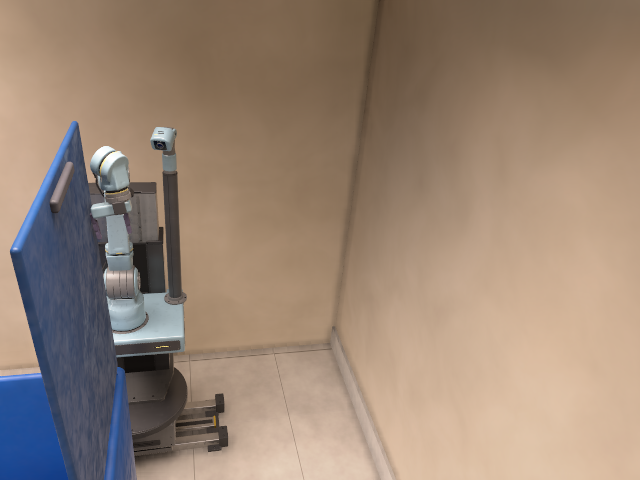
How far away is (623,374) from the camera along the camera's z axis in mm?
1054

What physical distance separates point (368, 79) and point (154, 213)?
108.6 centimetres

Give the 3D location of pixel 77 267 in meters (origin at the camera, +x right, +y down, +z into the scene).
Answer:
(-0.592, 0.067, 1.333)

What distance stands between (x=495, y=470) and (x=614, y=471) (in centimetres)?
47.0

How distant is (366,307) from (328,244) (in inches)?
16.65

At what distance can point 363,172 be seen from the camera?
2509 millimetres

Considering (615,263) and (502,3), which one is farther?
(502,3)

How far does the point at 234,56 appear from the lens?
7.301 feet

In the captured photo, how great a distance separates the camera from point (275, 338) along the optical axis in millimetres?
3018

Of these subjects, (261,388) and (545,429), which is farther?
(261,388)

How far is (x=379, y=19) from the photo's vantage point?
2.246m

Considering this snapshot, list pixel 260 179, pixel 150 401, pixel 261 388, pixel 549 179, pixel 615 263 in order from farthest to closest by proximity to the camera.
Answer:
1. pixel 261 388
2. pixel 260 179
3. pixel 150 401
4. pixel 549 179
5. pixel 615 263

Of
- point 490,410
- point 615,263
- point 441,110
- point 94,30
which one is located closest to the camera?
point 615,263

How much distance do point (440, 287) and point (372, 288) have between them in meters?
0.672

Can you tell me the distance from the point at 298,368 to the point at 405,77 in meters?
1.632

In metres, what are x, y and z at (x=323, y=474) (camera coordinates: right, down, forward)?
(0.015, 1.015, 2.364)

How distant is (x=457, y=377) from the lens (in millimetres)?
1702

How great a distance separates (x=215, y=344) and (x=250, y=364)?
21.9 cm

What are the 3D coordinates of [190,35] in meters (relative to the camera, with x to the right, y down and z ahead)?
(-0.509, -0.804, 2.148)

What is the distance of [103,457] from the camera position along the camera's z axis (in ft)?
4.964

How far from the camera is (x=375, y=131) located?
2337mm

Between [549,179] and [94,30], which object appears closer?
[549,179]

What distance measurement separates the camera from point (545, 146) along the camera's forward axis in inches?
49.42
